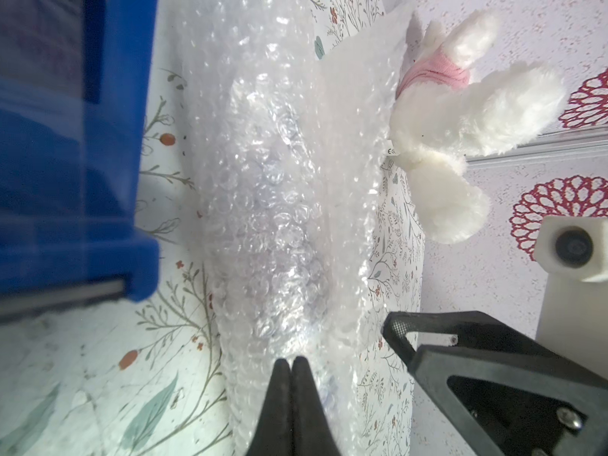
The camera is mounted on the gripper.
what depth is the surface at (281, 268) at
A. 257 mm
B. 174 mm
C. 377 mm
D. 119 mm
Answer:
D. 119 mm
How far does the camera sit from the surface at (560, 83)?
A. 968 mm
B. 217 mm
C. 459 mm
D. 103 mm
Answer:
B. 217 mm
Is the surface at (408, 116) more in the foreground than the surface at (499, 235)?
A. Yes
B. No
Answer:
A. Yes
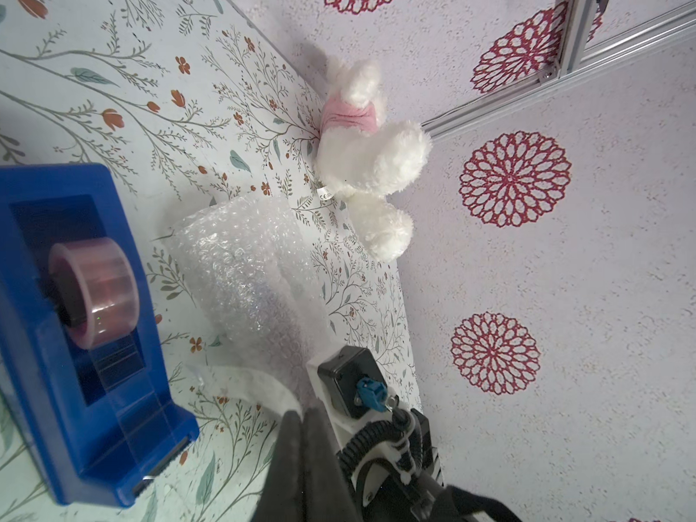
what depth is the surface at (61, 382) at
A. 155 mm
B. 71 mm
C. 105 mm
D. 48 mm
Answer:
C. 105 mm
How far does the camera sit from the surface at (22, 111)?
A. 142 mm
B. 288 mm
Answer:
A. 142 mm
Is the surface at (92, 111) more in the foreground than the surface at (511, 355)?
A. No
B. Yes
Answer:
B. Yes
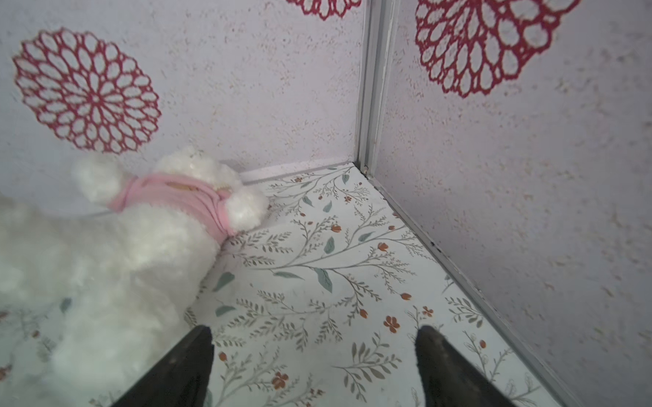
what depth is the surface at (563, 186) at
A. 70 mm
B. 460 mm
C. 245 mm
D. 131 mm
Answer:
C. 245 mm
How far does the camera sit from the surface at (247, 153)?
A. 900 mm
B. 271 mm
C. 494 mm
Answer:
C. 494 mm
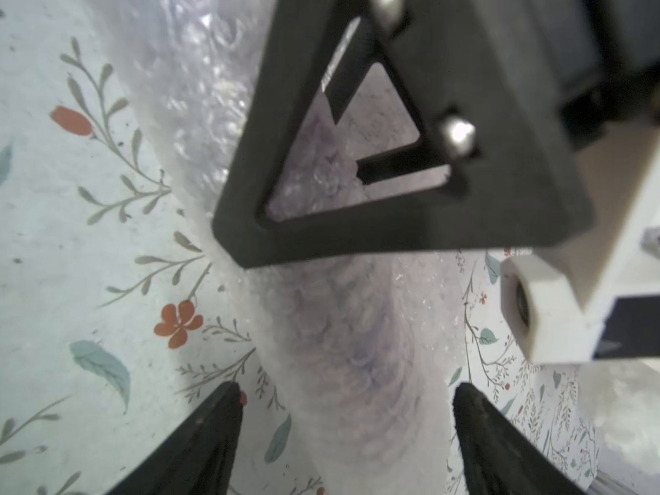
what depth is the surface at (143, 137) at
A. 58 mm
B. 209 mm
C. 31 mm
D. 110 mm
Answer:
D. 110 mm
How far does the camera sit from the surface at (177, 468)?
A. 66 mm
B. 25 mm
C. 40 mm
Answer:
A. 66 mm
